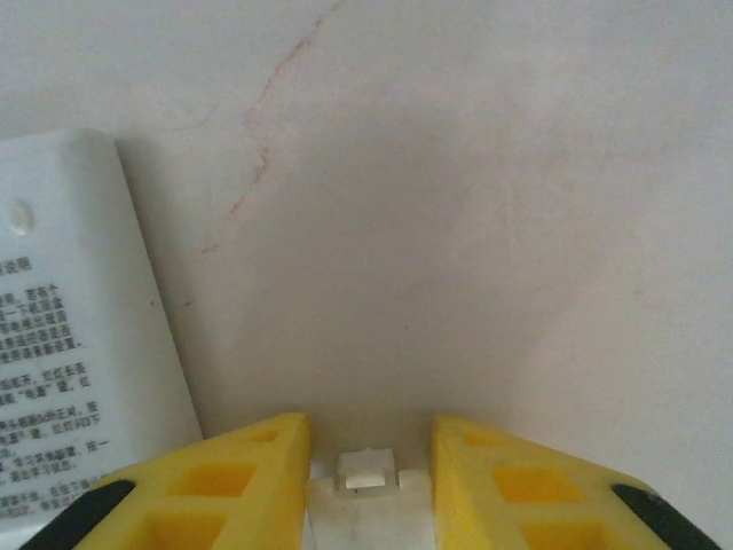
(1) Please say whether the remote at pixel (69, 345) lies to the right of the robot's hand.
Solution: no
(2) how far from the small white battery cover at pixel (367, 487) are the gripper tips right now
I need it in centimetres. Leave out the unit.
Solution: 1.0
